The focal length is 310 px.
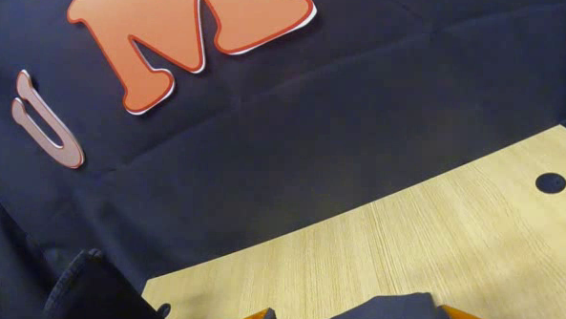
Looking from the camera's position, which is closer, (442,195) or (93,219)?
(442,195)

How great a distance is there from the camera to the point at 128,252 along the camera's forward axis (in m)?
0.731

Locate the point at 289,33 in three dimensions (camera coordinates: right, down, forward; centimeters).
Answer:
(0.1, -19.4, 38.6)

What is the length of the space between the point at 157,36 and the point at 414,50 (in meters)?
0.375

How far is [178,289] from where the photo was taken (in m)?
0.656

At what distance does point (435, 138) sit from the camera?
0.460m

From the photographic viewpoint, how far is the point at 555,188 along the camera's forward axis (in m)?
0.333

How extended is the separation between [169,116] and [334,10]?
0.310 m

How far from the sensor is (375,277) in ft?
1.322

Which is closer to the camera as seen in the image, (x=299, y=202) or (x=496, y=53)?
(x=496, y=53)

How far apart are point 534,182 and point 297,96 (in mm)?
415

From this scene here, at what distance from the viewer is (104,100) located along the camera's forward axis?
467mm

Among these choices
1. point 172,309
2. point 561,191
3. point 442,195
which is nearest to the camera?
point 561,191

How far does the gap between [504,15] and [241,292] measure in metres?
0.709

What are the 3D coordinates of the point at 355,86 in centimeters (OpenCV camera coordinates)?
(10.1, -12.2, 42.3)

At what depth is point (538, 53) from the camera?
347 millimetres

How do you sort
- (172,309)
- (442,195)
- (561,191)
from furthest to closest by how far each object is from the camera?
(172,309) → (442,195) → (561,191)

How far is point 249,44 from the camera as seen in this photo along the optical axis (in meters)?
0.398

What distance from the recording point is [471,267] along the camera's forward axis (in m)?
0.323

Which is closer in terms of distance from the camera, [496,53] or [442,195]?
[496,53]

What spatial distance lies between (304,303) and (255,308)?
99 mm

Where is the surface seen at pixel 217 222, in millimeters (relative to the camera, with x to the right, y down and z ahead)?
(-140, 142, 610)

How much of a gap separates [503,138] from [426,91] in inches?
8.01
